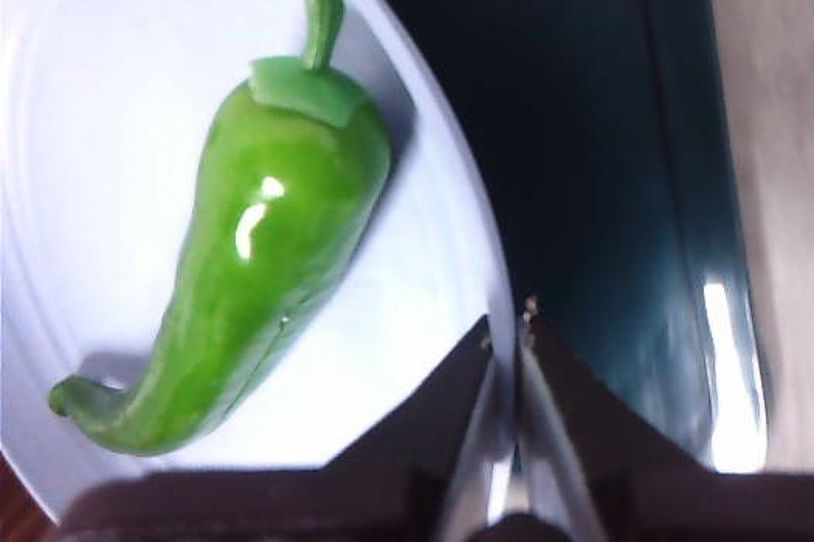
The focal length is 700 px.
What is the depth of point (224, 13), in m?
0.152
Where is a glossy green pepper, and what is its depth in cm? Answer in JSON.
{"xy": [265, 239], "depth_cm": 13.5}
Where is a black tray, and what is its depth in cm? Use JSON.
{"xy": [620, 109], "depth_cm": 15.8}
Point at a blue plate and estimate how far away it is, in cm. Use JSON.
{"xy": [109, 62], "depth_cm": 17.1}
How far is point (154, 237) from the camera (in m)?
0.182
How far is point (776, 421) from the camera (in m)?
0.160
